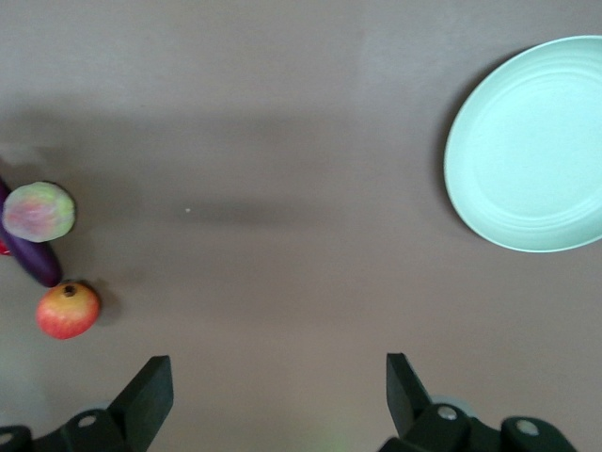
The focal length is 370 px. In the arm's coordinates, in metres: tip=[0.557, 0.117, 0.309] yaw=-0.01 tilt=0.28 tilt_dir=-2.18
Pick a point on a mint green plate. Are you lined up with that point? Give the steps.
Mint green plate: pixel (523, 151)
Spot straight below the gripper: (331, 192)
Gap right in the picture ≈ 0.213 m
Gap up in the picture ≈ 0.054 m
Picture right, in the arm's axes = (cos(yaw), sin(yaw)) = (cos(-0.01), sin(-0.01)) = (1.000, -0.010)
Picture up, in the arm's axes = (-sin(yaw), cos(yaw)) = (0.010, 1.000)
Move = gap right * picture right + gap up * picture up = 0.213 * (1.000, -0.010) + 0.054 * (0.010, 1.000) = (0.214, 0.052) m
New position = tip + move = (0.557, 0.117) + (0.214, 0.052) = (0.771, 0.169) m
Length of the move = sqrt(0.214^2 + 0.052^2) = 0.220 m
Lined up (within 0.02 m)? 0.220 >= 0.02, so no
